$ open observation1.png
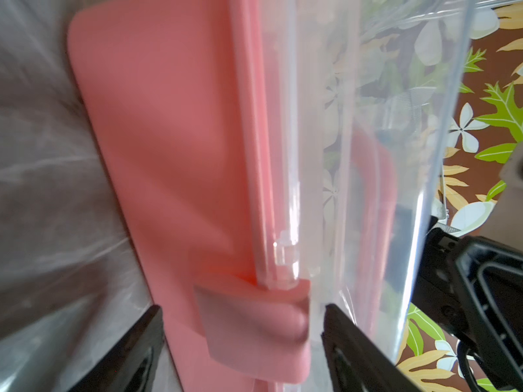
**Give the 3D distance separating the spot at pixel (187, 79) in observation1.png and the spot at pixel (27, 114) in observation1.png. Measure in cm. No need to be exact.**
Approx. 5 cm.

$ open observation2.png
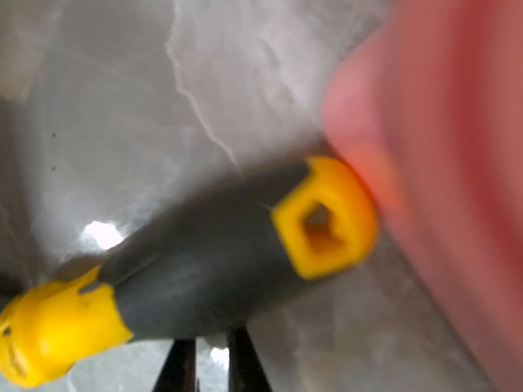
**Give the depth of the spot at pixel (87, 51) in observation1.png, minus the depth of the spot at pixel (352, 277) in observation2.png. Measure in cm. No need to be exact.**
-3 cm.

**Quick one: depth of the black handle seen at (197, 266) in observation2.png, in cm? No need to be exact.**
Approx. 8 cm.

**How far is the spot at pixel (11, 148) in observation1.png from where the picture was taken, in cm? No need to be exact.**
Approx. 6 cm.

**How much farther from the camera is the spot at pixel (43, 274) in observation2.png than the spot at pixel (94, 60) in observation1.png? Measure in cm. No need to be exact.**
3 cm.

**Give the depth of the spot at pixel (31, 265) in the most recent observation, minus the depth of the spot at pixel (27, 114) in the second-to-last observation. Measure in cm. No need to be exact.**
4 cm.

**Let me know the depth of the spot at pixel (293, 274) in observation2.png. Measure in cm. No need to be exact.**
Approx. 8 cm.

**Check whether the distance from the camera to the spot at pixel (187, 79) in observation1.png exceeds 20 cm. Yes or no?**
No.

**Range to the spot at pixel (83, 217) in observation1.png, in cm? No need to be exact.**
Approx. 8 cm.

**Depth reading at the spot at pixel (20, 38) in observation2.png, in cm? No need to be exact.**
Approx. 8 cm.

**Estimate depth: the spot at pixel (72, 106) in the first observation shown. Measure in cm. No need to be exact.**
Approx. 8 cm.

